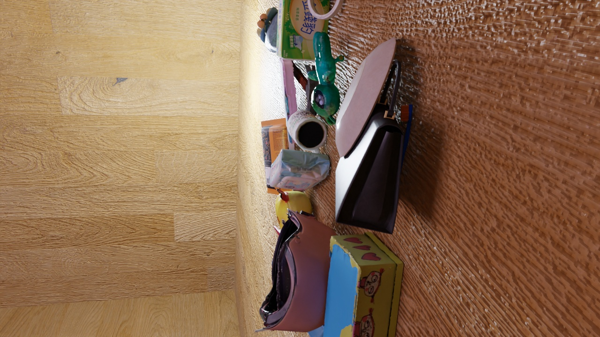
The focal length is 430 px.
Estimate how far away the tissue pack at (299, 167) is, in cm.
100.7
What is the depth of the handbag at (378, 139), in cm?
57.6
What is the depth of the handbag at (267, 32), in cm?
116.5
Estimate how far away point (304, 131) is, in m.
0.968
